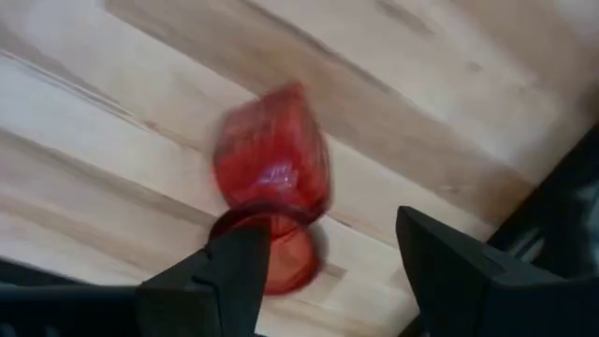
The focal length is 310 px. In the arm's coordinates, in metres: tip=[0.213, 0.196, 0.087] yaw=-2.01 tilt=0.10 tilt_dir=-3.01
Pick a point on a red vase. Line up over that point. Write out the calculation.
Red vase: pixel (272, 178)
Where the gripper would land: (314, 131)
Error right in the picture ≈ -0.023 m
Error up in the picture ≈ 0.008 m, after correcting for the viewing angle (in raw pixels, the point is below the landing spot)
Picture right, in the arm's axes = (cos(yaw), sin(yaw)) = (cos(-2.01), sin(-2.01)) = (-0.425, -0.905)
Picture up, in the arm's axes = (-sin(yaw), cos(yaw)) = (0.905, -0.425)
Move = error right * picture right + error up * picture up = -0.023 * (-0.425, -0.905) + 0.008 * (0.905, -0.425) = (0.017, 0.017) m
Goal = tip + move = (0.213, 0.196) + (0.017, 0.017) = (0.230, 0.213) m
Distance to move = sqrt(0.017^2 + 0.017^2) = 0.024 m
Lined up already (within 0.02 m)? 0.024 >= 0.02, so no
